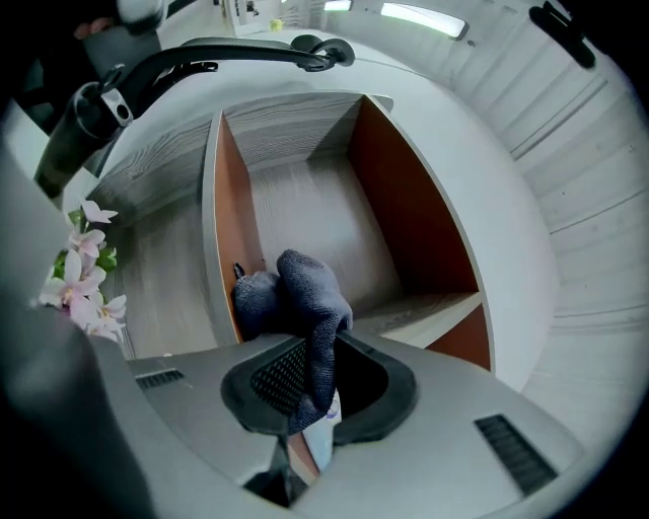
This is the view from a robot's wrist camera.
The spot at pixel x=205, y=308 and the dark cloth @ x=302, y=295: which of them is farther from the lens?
spot at pixel x=205, y=308
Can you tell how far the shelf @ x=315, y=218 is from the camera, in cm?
25.4
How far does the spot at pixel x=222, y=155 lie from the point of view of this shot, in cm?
12.8
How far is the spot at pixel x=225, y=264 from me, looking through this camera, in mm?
101
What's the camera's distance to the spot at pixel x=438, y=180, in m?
0.133
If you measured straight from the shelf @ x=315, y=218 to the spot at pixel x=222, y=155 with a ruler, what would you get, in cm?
16.2
